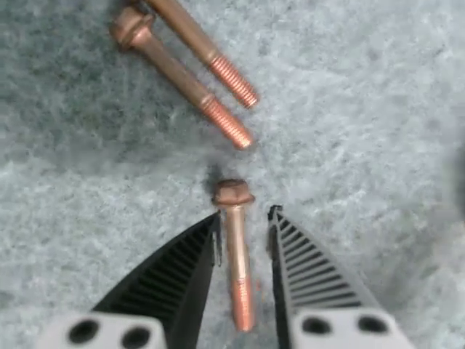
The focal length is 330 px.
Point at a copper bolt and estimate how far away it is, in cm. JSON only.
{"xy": [233, 195], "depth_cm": 14.3}
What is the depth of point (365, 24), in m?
0.17
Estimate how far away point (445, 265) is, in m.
0.20
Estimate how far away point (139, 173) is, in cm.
14.5
